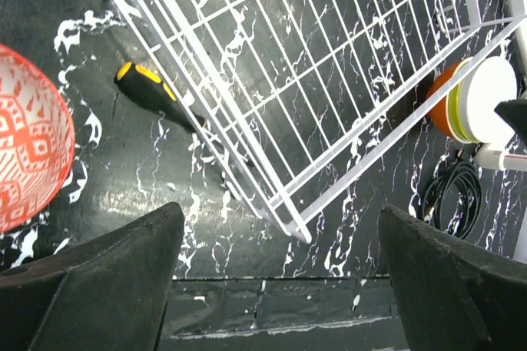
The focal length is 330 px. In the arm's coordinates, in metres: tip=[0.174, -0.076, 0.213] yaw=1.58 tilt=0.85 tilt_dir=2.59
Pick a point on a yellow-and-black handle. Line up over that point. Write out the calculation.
Yellow-and-black handle: pixel (140, 84)
Where the gripper would land: (173, 155)
Error right in the image ≈ -0.027 m
Error up in the image ≈ 0.064 m
Image right, in the arm's axes = (cos(yaw), sin(yaw)) = (cos(1.58), sin(1.58)) = (-0.009, 1.000)
Image up, in the arm's axes = (-sin(yaw), cos(yaw)) = (-1.000, -0.009)
Move = error right × image right + error up × image up = -0.027 × (-0.009, 1.000) + 0.064 × (-1.000, -0.009) = (-0.064, -0.028) m
Target = tip + move = (0.174, -0.076) + (-0.064, -0.028) = (0.110, -0.104) m
Distance to move = √((-0.064)² + (-0.028)²) = 0.070 m
Lined up before moving (within 0.02 m)? 0.070 ≥ 0.02, so no
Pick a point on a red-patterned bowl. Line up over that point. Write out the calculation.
Red-patterned bowl: pixel (18, 120)
Where the gripper would land: (173, 155)
Error right in the image ≈ -0.110 m
Error up in the image ≈ 0.037 m
Image right, in the arm's axes = (cos(yaw), sin(yaw)) = (cos(1.58), sin(1.58)) = (-0.009, 1.000)
Image up, in the arm's axes = (-sin(yaw), cos(yaw)) = (-1.000, -0.009)
Move = error right × image right + error up × image up = -0.110 × (-0.009, 1.000) + 0.037 × (-1.000, -0.009) = (-0.036, -0.110) m
Target = tip + move = (0.174, -0.076) + (-0.036, -0.110) = (0.138, -0.186) m
Distance to move = √((-0.036)² + (-0.110)²) = 0.116 m
Lined up before moving (within 0.02 m)? 0.116 ≥ 0.02, so no
